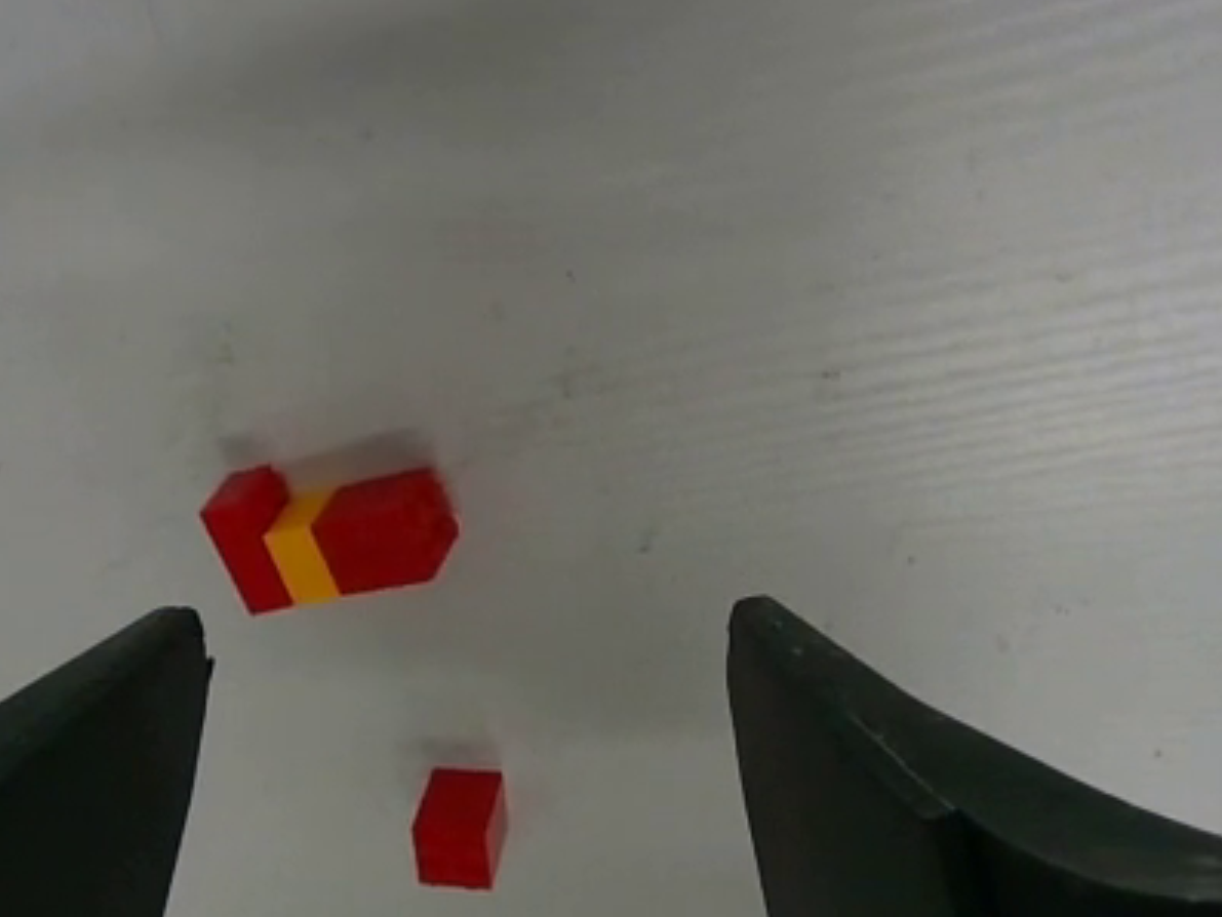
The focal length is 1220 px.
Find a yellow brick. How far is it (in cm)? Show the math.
Position in the image: (293, 546)
Edges: (299, 497), (302, 605)
Size in the image = sqrt((302 - 299)^2 + (605 - 497)^2) = 108 px
True size ≈ 2.0 cm
Depth = focal length * true size / size in the image = 1220 * 2.0 / 108 = 22.6 cm
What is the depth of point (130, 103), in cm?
20.7
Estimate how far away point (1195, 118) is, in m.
0.179
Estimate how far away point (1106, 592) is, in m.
0.219
